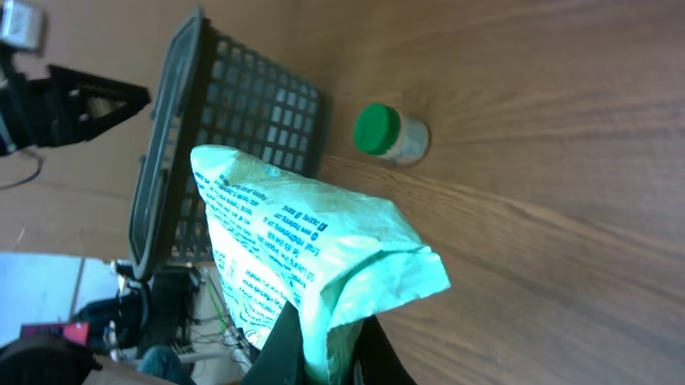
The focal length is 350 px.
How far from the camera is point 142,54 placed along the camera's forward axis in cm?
73.5

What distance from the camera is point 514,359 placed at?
34.0 cm

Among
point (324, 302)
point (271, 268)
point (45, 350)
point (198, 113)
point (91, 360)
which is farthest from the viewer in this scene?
point (198, 113)

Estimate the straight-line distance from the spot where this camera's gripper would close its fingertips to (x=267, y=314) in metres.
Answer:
0.023

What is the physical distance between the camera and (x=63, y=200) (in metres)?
0.695

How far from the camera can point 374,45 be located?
0.620m

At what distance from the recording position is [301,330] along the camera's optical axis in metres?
0.074

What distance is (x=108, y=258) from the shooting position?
0.750 meters

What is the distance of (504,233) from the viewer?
1.216 ft

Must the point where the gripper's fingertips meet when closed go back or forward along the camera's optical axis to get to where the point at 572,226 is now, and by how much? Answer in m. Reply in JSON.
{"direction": "forward", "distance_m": 0.227}

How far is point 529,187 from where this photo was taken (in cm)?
35.9

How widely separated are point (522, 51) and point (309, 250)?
1.370 ft

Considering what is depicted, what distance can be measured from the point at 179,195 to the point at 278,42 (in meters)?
0.588

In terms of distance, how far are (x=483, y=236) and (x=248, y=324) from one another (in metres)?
0.334

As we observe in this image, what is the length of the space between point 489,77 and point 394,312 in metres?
0.326

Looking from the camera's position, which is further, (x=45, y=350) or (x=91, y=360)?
(x=91, y=360)

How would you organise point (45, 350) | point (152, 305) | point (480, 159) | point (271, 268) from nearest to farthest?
1. point (271, 268)
2. point (45, 350)
3. point (480, 159)
4. point (152, 305)

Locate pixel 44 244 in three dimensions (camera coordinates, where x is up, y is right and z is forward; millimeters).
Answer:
(-107, -590, 687)

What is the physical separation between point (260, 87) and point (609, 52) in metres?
0.461

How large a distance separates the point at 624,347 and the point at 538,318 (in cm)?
6.5

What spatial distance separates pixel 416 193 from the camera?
47.7cm

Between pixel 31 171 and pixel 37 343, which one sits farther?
pixel 31 171

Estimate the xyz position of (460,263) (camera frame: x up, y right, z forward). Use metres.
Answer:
(-0.085, 0.142, 0.406)

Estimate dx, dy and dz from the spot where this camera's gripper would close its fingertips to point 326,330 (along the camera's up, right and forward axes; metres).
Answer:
(0.007, -0.002, -0.026)

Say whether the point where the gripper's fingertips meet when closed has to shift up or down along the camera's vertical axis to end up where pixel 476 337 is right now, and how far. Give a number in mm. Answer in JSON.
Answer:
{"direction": "down", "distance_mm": 124}

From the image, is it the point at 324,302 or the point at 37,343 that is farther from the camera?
the point at 37,343

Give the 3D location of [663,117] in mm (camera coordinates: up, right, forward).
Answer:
(61, 267, 284)
